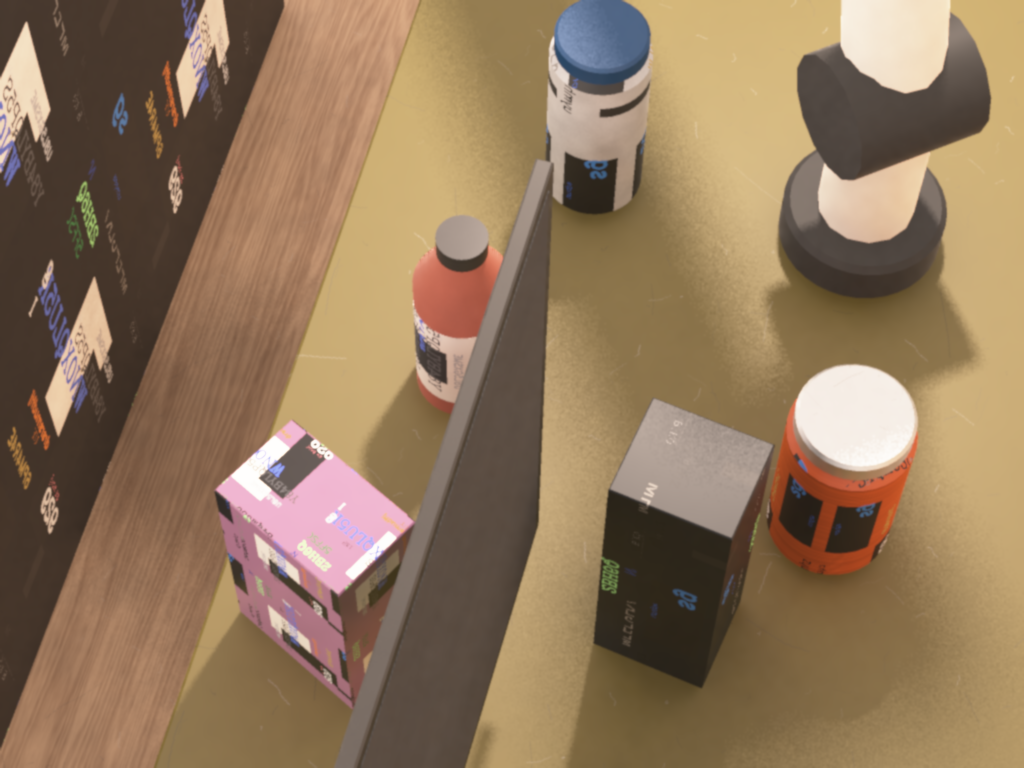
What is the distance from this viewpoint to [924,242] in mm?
1476

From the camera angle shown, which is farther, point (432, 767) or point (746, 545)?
point (746, 545)

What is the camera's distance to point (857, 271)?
57.80 inches

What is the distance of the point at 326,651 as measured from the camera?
4.298ft

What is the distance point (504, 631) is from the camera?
125.3cm

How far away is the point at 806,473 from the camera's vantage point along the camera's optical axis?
4.292ft

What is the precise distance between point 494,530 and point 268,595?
25.3 centimetres

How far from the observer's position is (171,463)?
2.398 metres

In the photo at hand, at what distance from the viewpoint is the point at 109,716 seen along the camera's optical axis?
7.420 feet

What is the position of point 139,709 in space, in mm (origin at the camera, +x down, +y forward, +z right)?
(310, 2266, -355)

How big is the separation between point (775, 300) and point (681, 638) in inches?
10.69

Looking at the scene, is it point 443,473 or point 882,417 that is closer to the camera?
point 443,473

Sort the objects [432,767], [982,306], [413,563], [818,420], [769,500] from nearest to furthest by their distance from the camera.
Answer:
[413,563] → [432,767] → [818,420] → [769,500] → [982,306]

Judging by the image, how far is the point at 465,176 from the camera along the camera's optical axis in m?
1.540

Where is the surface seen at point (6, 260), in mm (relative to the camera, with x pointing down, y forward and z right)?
(-102, 1958, -416)

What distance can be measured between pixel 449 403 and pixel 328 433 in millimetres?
76

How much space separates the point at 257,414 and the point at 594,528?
3.477 feet
